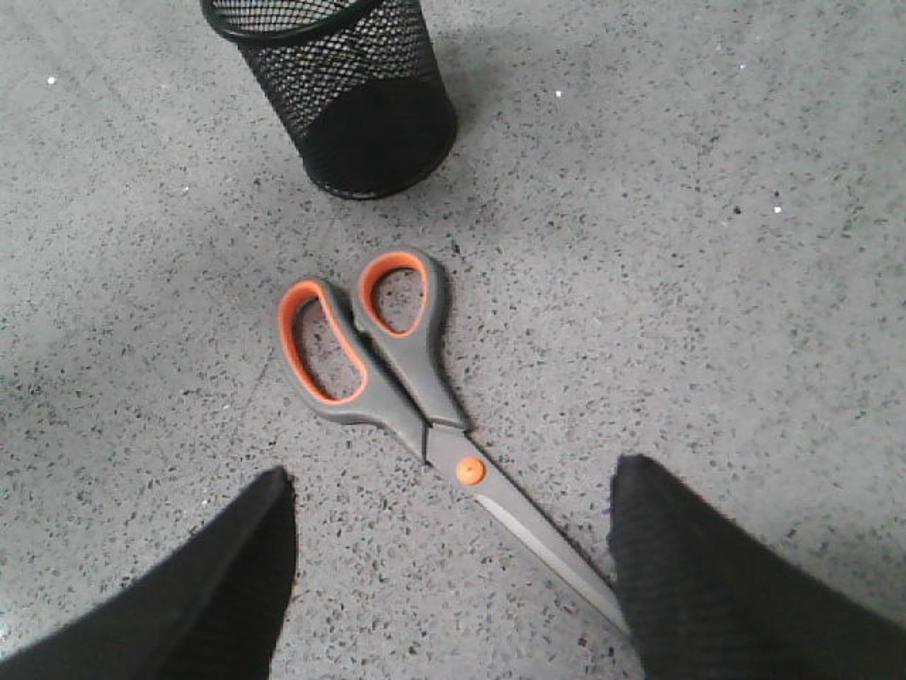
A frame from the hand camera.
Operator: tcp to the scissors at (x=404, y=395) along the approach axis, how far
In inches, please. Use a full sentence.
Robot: Moving straight along its axis, the tool tip reaches the level of the scissors at (x=404, y=395) after 6 in.
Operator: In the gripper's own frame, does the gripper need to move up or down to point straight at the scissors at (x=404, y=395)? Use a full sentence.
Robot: For pointing at the scissors at (x=404, y=395), the required vertical shift in gripper coordinates is down.
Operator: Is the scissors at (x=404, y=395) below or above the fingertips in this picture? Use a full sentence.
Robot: The scissors at (x=404, y=395) appears above the fingertips in the picture.
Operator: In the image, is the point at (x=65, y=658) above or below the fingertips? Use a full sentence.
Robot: In the image, the point at (x=65, y=658) is below the fingertips.
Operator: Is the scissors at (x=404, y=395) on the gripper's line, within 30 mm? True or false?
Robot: false
